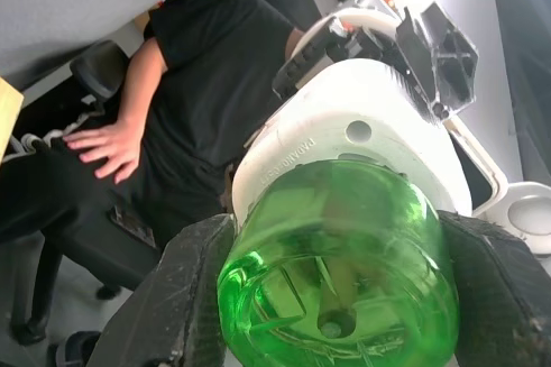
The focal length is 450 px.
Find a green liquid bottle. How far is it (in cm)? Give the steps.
Position in the image: (339, 301)
Opposite edges: (218, 282), (452, 282)
Size in pixels = 452 - 218 = 234 px
Actual size ~ 3.9 cm
Depth = focal length * actual size / size in pixels = 450 * 3.9 / 234 = 7.5 cm
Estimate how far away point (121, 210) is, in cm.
94.2
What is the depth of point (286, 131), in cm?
10.9
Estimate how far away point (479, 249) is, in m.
0.075
